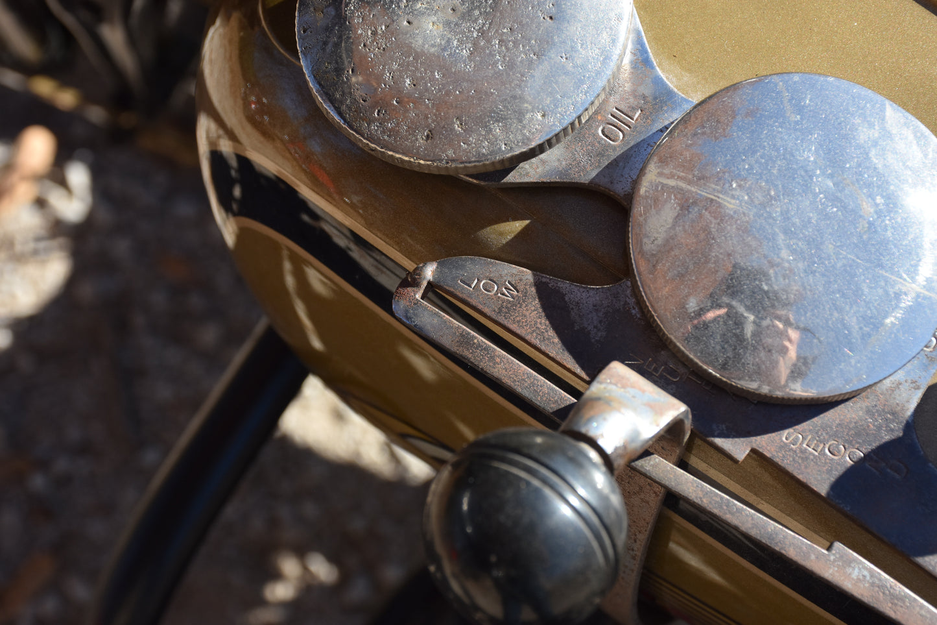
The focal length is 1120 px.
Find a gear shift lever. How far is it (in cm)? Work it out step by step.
Location: (545, 507)
Edge pixels: (455, 603), (656, 387)
Apparent size = √((656 - 455)² + (603 - 387)²) = 295 px
True size ≈ 5.8 cm
Distance from the camera = focal length · true size / apparent size = 1120 · 5.8 / 295 = 22.0 cm
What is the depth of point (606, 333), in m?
0.259
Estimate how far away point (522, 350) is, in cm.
26.8
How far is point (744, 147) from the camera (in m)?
0.254
